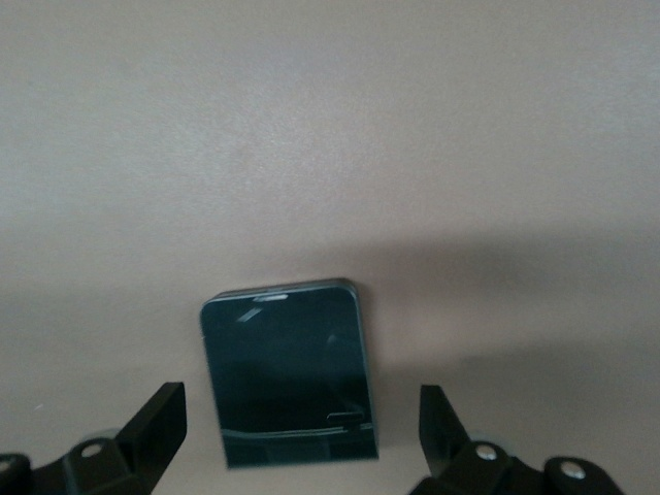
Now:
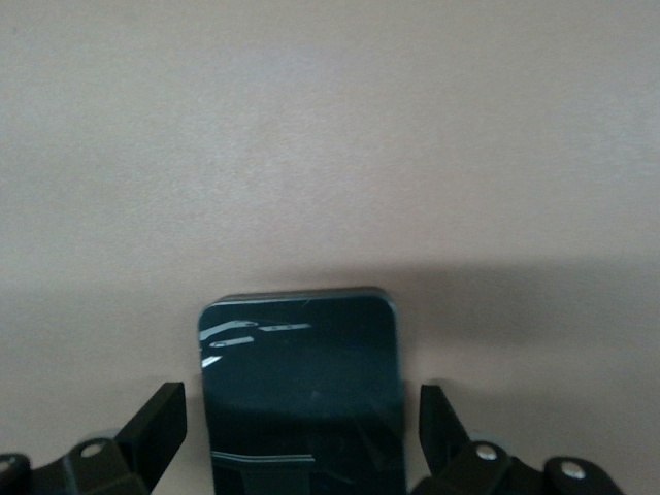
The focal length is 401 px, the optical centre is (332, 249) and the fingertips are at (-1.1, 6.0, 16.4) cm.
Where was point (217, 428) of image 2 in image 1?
[224, 409]
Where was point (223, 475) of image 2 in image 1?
[236, 449]
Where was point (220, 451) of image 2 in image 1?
[230, 429]
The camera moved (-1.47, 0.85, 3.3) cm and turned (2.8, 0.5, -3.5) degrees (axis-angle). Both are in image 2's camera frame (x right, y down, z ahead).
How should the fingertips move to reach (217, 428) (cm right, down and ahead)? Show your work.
Same point in image 1: (224, 409)
Lens distortion: small
Without the rotation = (224, 409) rotated by (-2.8, -0.5, 3.5) degrees = (208, 425)
Shift in x = 208 − 217 = -9 px, too small to triangulate
Depth ≈ 14.4 cm
Right of the camera = (x − centre x) × depth / focal length = (217 − 332) × 14.4 / 401 = -4.1 cm
Down from the camera = (y − centre y) × depth / focal length = (428 − 249) × 14.4 / 401 = 6.4 cm
Offset = (right, down, depth) − fingertips = (-4.1, 6.4, 14.4) − (-1.1, 6.0, 16.4) = (-3.0, 0.4, -2.0) cm
Is that point where the fingertips would close? maybe
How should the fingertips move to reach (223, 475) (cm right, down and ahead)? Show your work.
Same point in image 1: (236, 449)
Lens distortion: small
Without the rotation = (236, 449) rotated by (-2.8, -0.5, 3.5) degrees = (217, 468)
Shift in y = 468 − 475 = -7 px, too small to triangulate
Depth ≈ 14.5 cm
Right of the camera = (x − centre x) × depth / focal length = (223 − 332) × 14.5 / 401 = -3.9 cm
Down from the camera = (y − centre y) × depth / focal length = (475 − 249) × 14.5 / 401 = 8.2 cm
Offset = (right, down, depth) − fingertips = (-3.9, 8.2, 14.5) − (-1.1, 6.0, 16.4) = (-2.8, 2.2, -1.9) cm
Is that point where the fingertips would close? no
